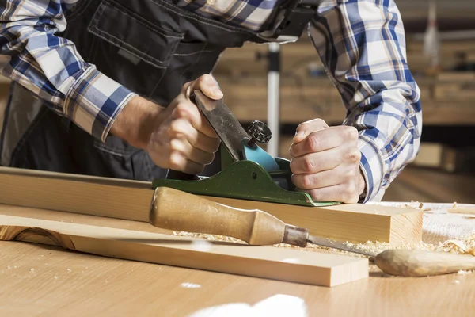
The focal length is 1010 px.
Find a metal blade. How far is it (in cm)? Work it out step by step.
Position in the image: (222, 124)
Opposite edges: (197, 89), (241, 158)
Apparent size = √((241 − 197)² + (158 − 89)²) = 82 px
Real size ≈ 9.5 cm
Distance from the camera = focal length × real size ÷ apparent size = 1010 × 9.5 ÷ 82 = 117.0 cm
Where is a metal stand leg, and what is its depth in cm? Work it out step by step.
Position in the image: (274, 97)
Opposite edges: (274, 43), (274, 157)
Apparent size = 157 − 43 = 114 px
Real size ≈ 29.1 cm
Distance from the camera = focal length × real size ÷ apparent size = 1010 × 29.1 ÷ 114 = 257.8 cm
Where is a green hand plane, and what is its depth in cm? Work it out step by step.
Position in the image: (241, 163)
Opposite edges: (191, 100), (339, 203)
Apparent size = √((339 − 191)² + (203 − 100)²) = 180 px
Real size ≈ 20.9 cm
Distance from the camera = focal length × real size ÷ apparent size = 1010 × 20.9 ÷ 180 = 117.3 cm
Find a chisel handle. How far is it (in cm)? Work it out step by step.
Position in the image: (218, 219)
Opposite edges: (152, 204), (305, 239)
Apparent size = √((305 − 152)² + (239 − 204)²) = 157 px
Real size ≈ 15.7 cm
Distance from the camera = focal length × real size ÷ apparent size = 1010 × 15.7 ÷ 157 = 101.0 cm
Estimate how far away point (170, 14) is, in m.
1.377
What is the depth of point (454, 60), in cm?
318.1
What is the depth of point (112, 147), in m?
1.501
